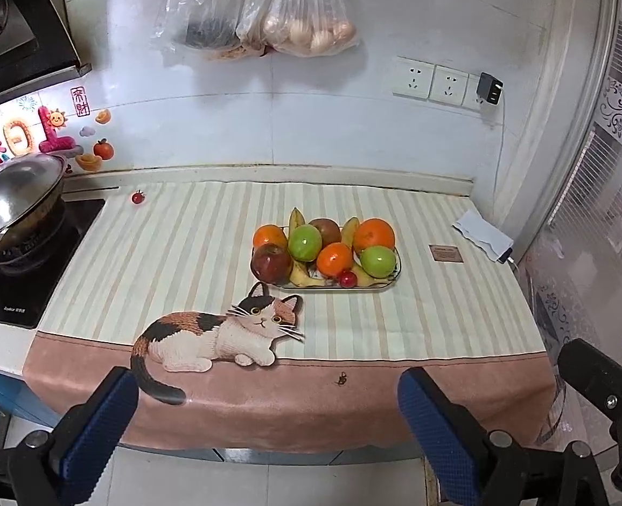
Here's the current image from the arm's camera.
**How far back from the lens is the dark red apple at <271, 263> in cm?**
approximately 52.0 cm

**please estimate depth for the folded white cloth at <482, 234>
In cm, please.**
approximately 72.2 cm

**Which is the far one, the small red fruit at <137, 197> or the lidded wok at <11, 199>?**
the small red fruit

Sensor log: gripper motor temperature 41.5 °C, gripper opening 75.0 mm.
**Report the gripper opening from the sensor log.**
The gripper opening is 75.0 mm.

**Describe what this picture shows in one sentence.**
A kitchen counter covered with a striped cloth holds a plate of assorted fruit and a calico cat figure, with a covered pan on a stove at the left and black robot grippers at the bottom.

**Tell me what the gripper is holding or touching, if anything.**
The grippers are not holding or touching anything.

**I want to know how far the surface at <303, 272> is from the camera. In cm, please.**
approximately 55.4 cm

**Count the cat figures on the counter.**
There is one cat figure.

